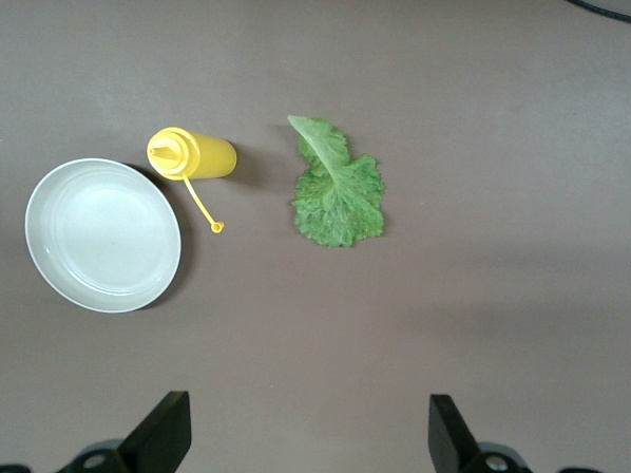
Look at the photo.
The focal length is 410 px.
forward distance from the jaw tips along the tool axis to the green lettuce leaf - 0.341m
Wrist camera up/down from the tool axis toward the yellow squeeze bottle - Up
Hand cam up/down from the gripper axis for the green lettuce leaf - Up
